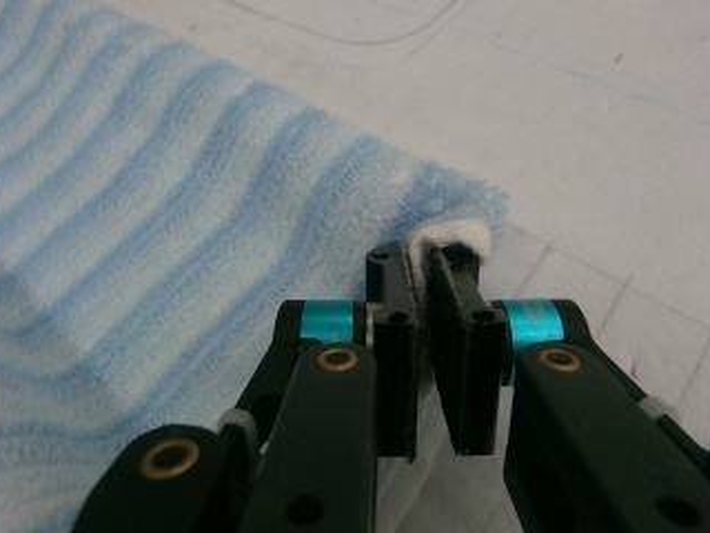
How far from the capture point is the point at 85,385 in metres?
0.099

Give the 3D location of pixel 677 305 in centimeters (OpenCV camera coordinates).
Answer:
(7.3, 0.9, 10.7)

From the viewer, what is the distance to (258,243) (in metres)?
0.106

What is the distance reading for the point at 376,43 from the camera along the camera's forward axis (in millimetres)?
162

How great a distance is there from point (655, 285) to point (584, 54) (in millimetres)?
81

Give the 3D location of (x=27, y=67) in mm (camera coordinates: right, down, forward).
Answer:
(-118, -72, 176)

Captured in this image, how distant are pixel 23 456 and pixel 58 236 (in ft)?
0.188

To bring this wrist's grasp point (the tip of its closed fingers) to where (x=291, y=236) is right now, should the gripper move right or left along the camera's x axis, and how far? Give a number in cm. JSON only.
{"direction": "left", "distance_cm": 2.5}

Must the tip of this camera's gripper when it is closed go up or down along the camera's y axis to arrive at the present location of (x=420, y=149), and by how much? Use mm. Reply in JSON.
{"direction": "up", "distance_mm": 42}

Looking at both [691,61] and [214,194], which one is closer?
[214,194]

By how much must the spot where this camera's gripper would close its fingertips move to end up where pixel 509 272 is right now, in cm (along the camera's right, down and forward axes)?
(2.5, -0.7, 0.1)

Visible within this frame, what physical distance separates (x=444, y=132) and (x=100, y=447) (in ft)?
0.377

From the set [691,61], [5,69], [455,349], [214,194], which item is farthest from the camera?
[5,69]

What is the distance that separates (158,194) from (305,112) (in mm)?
43

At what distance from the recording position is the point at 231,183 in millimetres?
117

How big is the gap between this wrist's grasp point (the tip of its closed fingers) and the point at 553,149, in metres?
0.063

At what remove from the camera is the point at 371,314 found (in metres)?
0.081

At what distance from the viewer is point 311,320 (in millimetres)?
82

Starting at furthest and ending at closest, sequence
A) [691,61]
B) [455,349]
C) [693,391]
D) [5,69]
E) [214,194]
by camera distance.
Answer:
[5,69]
[691,61]
[214,194]
[693,391]
[455,349]

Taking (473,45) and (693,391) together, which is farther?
(473,45)

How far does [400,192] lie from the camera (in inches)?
3.85

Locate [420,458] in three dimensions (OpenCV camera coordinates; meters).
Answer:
(0.013, 0.039, 0.098)

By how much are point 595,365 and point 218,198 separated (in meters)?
0.089

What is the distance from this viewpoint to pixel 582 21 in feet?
0.511

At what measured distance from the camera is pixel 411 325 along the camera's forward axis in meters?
0.074

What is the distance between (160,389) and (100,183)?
0.069 meters

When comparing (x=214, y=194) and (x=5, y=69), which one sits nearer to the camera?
(x=214, y=194)
